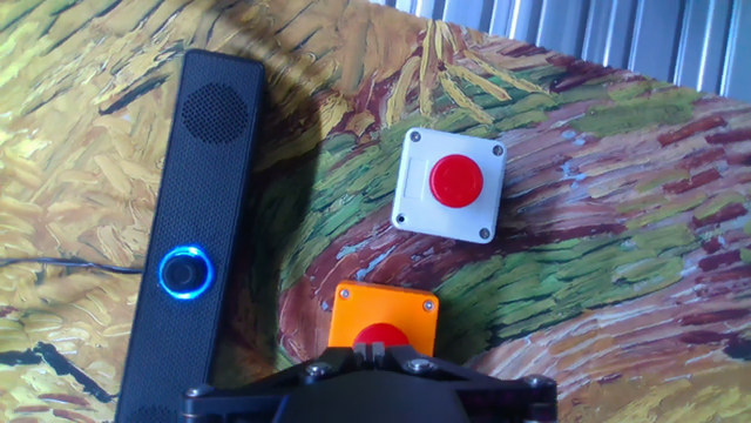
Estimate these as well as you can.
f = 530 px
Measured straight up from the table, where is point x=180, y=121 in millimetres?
54 mm
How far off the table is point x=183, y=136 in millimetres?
54 mm
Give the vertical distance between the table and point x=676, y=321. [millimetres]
0 mm
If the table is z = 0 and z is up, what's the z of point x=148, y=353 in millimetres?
51 mm
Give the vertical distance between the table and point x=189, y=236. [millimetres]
52 mm
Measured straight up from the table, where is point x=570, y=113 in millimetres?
0 mm
